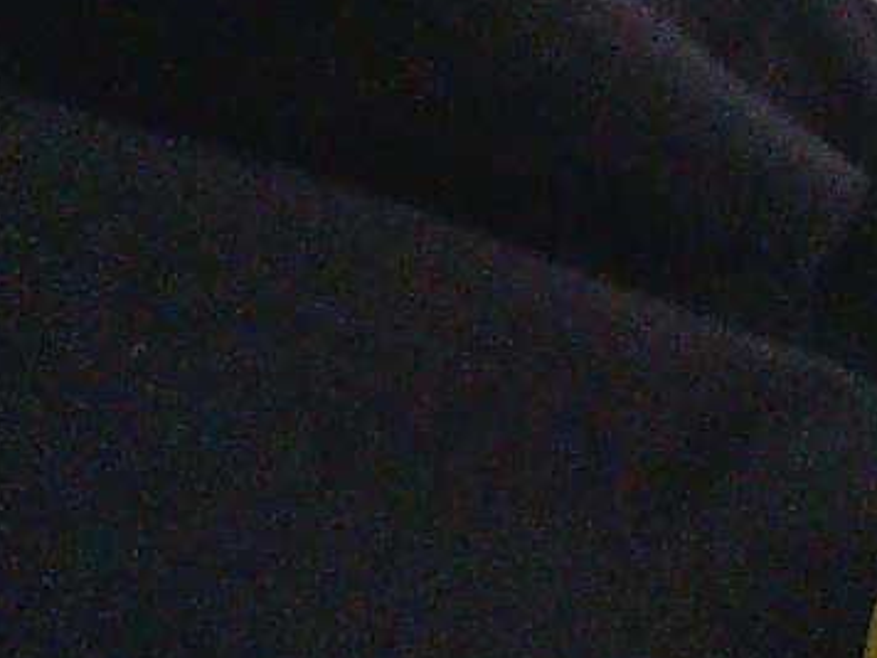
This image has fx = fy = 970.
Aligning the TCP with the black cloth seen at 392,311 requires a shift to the left.
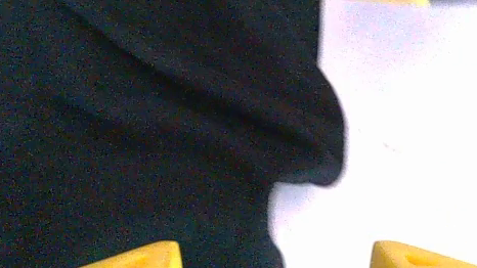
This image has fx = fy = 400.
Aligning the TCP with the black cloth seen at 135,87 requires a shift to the left.
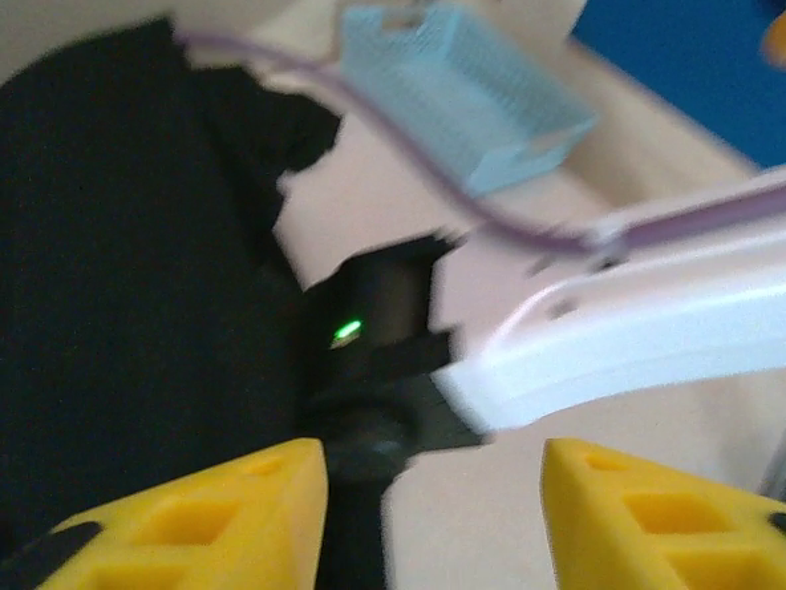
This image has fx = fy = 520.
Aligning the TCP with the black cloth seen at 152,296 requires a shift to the left.
